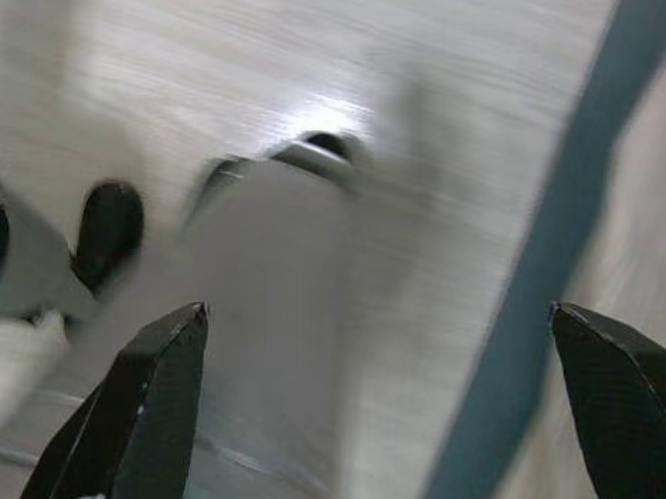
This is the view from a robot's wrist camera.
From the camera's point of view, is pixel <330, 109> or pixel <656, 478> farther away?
pixel <330, 109>

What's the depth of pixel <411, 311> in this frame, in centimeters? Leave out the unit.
60.7

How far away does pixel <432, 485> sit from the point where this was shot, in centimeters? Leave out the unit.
59.6

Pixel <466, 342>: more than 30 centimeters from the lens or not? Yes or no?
yes

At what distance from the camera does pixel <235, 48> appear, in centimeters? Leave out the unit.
56.3

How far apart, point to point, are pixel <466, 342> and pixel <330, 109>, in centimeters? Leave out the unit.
27.8

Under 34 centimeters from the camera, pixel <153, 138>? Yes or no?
no

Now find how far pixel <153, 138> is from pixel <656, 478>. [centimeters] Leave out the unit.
57.1

